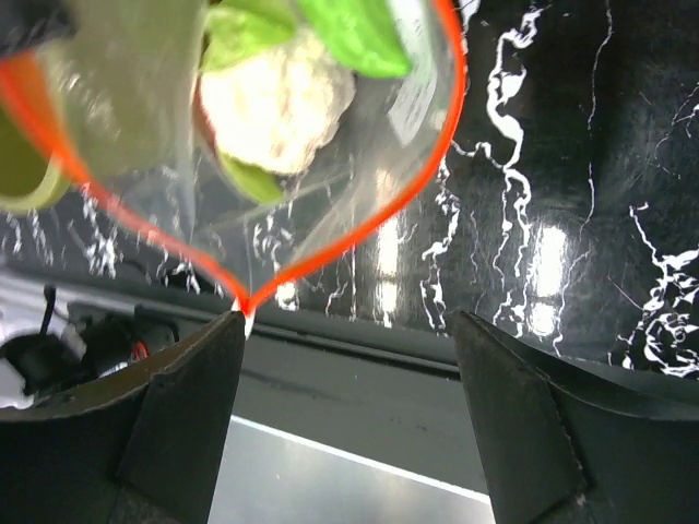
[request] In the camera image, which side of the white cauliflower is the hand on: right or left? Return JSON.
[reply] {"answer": "right"}
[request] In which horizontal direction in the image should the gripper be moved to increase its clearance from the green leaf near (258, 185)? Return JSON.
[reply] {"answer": "right"}
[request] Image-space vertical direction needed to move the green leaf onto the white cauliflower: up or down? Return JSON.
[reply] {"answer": "up"}
